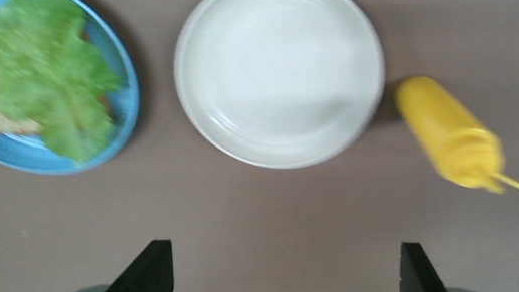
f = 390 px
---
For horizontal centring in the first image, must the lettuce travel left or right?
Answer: right
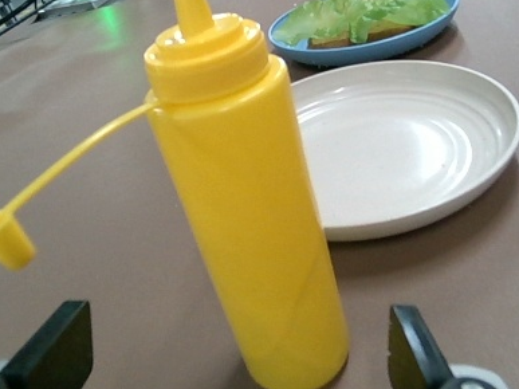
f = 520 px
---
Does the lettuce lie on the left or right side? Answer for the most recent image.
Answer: right
